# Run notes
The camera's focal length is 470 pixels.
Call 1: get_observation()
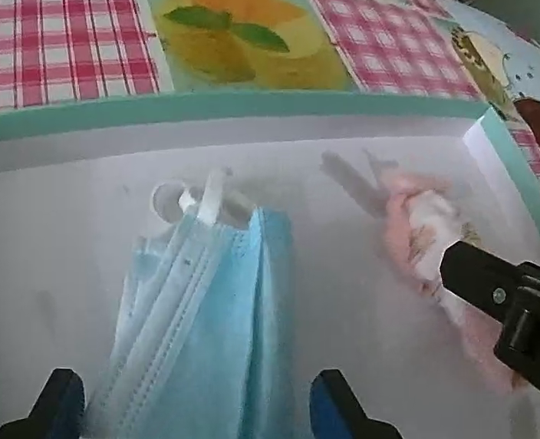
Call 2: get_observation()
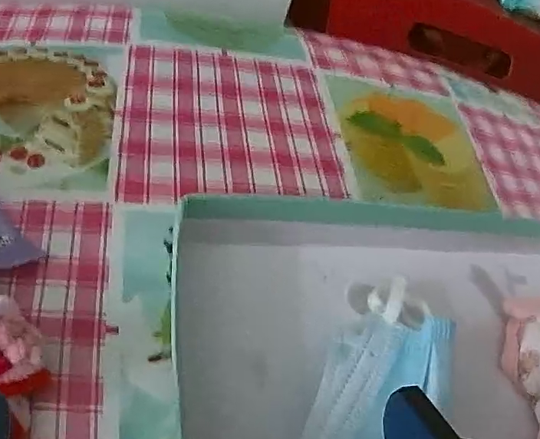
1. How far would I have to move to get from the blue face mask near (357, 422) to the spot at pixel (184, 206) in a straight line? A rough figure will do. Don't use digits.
Ten centimetres.
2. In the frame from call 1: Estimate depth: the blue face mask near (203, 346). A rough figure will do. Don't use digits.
Thirteen centimetres.
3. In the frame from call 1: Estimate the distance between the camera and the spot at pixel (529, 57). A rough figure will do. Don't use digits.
Forty-two centimetres.
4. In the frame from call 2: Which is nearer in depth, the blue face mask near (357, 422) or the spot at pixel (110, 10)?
The blue face mask near (357, 422).
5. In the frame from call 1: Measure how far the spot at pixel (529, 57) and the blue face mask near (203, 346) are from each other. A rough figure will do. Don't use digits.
Forty-six centimetres.
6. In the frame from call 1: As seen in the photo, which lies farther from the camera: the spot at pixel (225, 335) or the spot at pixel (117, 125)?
The spot at pixel (117, 125).
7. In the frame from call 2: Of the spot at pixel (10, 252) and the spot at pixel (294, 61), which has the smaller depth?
The spot at pixel (10, 252).
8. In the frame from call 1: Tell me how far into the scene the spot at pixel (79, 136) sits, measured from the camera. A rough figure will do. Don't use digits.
Seventeen centimetres.
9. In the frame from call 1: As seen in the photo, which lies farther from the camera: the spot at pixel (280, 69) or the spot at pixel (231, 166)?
The spot at pixel (280, 69).
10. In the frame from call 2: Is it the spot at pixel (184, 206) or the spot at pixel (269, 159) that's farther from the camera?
The spot at pixel (269, 159).
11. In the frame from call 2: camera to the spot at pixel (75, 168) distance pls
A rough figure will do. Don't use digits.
Twenty-one centimetres.
